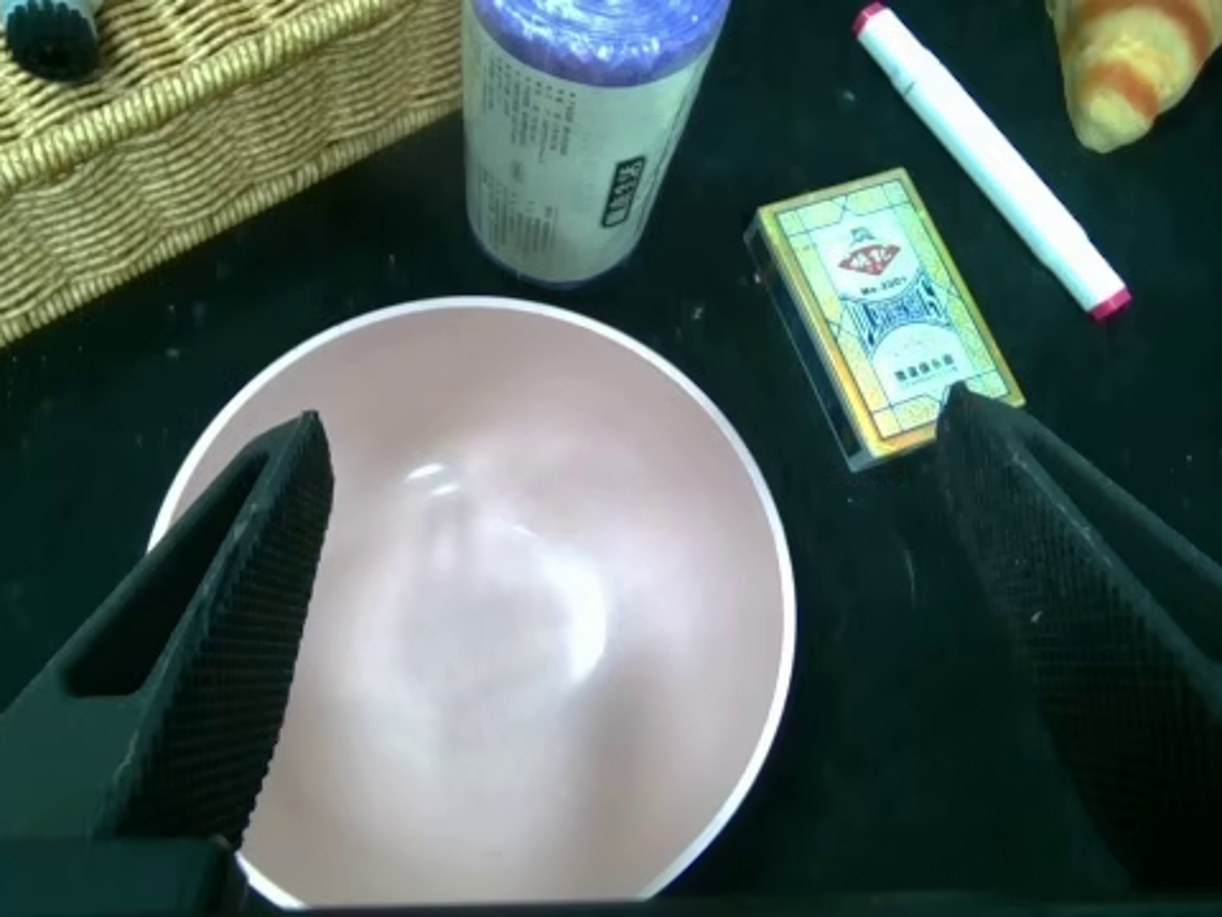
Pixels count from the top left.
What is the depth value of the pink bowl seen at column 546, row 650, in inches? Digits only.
9.8
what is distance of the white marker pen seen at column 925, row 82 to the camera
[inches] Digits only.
12.5
